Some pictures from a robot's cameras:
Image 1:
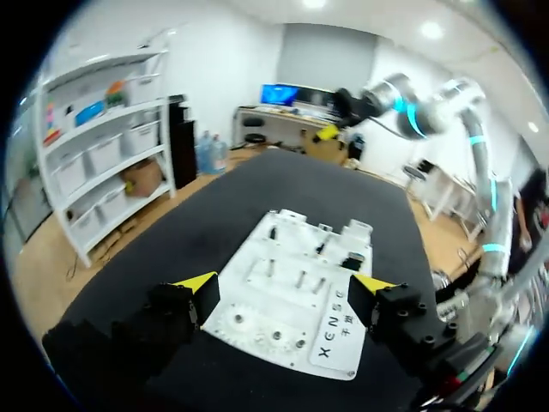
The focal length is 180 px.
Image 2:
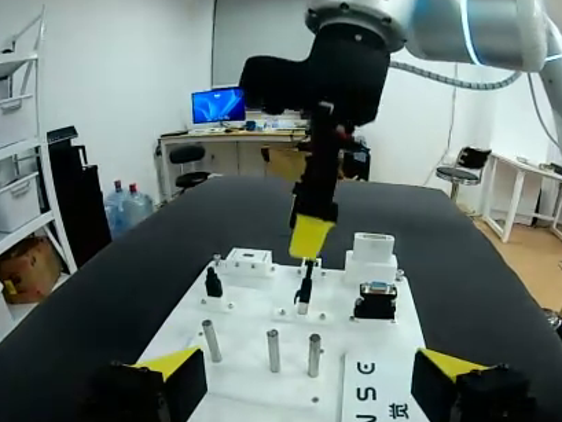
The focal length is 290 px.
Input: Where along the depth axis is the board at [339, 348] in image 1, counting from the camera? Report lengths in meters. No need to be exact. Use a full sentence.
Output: Judging by eye, the board at [339, 348] in image 1 is 0.2 m from the camera.
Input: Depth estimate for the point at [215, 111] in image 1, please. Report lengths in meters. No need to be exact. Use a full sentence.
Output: From where the picture was taken, the point at [215, 111] in image 1 is about 2.1 m away.
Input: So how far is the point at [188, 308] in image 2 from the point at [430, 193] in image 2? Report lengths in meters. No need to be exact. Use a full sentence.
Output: The real-world distance between the point at [188, 308] in image 2 and the point at [430, 193] in image 2 is approximately 0.7 m.
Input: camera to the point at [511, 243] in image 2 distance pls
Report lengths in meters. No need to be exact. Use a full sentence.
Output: The depth of the point at [511, 243] in image 2 is 2.2 m.
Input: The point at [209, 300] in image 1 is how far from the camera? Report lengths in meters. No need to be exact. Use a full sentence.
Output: Looking through the camera, the point at [209, 300] in image 1 is about 0.1 m away.
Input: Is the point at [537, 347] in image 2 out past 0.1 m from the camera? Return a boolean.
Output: true
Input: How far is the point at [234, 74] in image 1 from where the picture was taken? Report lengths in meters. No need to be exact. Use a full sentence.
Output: The distance from the camera to the point at [234, 74] in image 1 is 2.0 m.
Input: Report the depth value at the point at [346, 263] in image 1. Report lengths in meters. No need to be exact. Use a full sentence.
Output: From the lens, the point at [346, 263] in image 1 is about 0.3 m away.
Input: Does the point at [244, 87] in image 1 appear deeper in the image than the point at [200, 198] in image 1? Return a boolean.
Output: true
